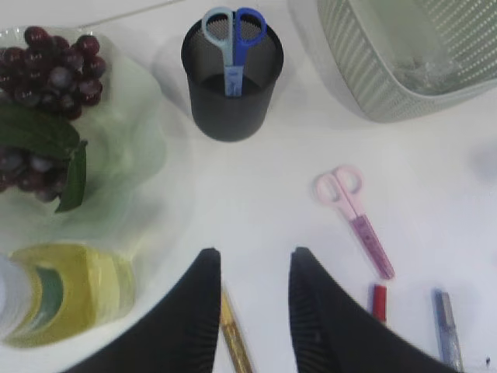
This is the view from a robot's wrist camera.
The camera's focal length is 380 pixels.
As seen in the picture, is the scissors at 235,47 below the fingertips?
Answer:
No.
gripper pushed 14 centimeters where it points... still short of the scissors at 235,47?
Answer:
Yes.
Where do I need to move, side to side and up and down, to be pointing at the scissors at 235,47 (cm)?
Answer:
1.4 centimeters to the left / 5.8 centimeters up.
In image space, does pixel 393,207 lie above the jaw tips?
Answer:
Yes.
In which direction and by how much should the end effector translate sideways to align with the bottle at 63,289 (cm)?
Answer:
10.3 centimeters to the left.
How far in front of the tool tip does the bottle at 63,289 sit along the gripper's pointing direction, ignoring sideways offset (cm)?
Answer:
Around 7.0 centimeters.
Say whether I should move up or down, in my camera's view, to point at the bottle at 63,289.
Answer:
Down.
